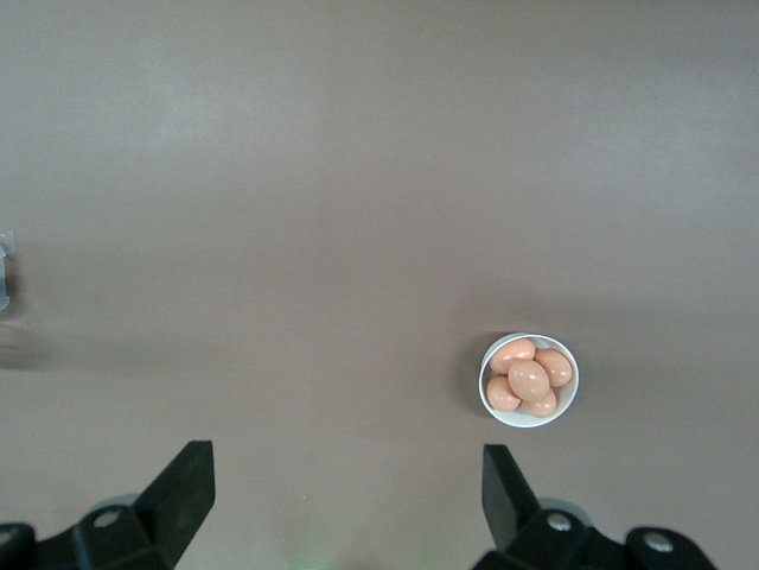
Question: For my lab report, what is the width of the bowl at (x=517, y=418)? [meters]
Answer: 0.119 m

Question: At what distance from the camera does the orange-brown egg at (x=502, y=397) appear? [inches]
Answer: 21.4 in

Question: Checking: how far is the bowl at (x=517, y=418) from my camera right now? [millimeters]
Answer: 563 mm

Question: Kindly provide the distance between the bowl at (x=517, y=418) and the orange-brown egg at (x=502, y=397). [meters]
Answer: 0.044 m

